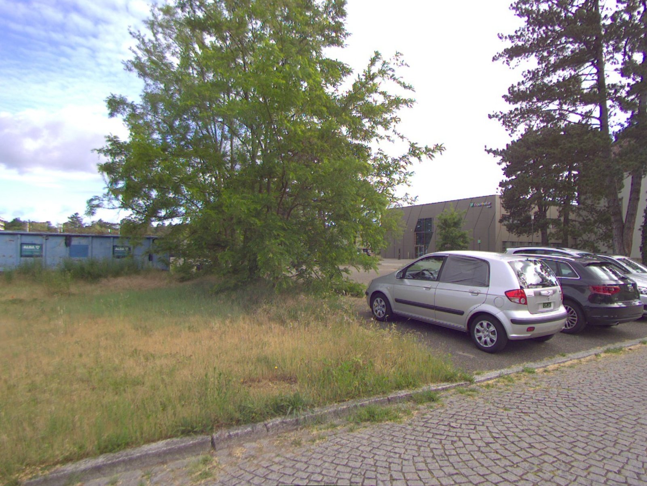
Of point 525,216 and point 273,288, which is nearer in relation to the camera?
point 273,288

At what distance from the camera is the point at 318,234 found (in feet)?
35.9

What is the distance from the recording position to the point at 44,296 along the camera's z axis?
9.62 m

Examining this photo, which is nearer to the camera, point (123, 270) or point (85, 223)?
point (123, 270)

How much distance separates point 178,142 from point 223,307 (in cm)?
515

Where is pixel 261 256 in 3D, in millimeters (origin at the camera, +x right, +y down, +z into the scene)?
(-1260, 275, 8056)

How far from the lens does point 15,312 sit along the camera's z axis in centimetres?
758

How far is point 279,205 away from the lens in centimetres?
1189

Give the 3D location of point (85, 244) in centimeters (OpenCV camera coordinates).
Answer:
(-935, 4, 1556)

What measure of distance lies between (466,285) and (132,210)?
1071 cm

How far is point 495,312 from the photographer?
19.5 ft

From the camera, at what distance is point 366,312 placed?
860 cm

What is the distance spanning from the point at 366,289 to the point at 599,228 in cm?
5228

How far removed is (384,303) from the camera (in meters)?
8.13

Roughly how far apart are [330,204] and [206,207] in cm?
292

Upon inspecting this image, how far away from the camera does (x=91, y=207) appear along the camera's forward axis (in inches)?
465

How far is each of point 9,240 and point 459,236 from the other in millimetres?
46430

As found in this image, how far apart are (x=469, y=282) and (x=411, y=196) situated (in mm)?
6557

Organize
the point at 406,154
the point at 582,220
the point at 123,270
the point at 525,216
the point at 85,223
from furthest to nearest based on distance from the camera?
1. the point at 525,216
2. the point at 582,220
3. the point at 85,223
4. the point at 123,270
5. the point at 406,154

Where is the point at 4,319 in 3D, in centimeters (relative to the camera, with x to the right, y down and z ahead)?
(-520, 119, 644)

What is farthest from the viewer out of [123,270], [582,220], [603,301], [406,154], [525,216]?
[525,216]

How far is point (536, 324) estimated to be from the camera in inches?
240

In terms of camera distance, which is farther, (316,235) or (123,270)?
(123,270)
